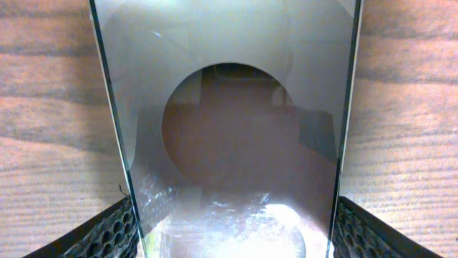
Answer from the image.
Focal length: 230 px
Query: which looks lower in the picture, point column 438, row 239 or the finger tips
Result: In the picture, point column 438, row 239 appears lower than the finger tips.
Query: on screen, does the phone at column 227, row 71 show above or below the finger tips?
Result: In the picture, the phone at column 227, row 71 is above the finger tips.
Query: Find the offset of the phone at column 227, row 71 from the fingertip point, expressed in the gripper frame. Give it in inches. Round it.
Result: You'd move 0 in left, 2 in up and 0 in forward.
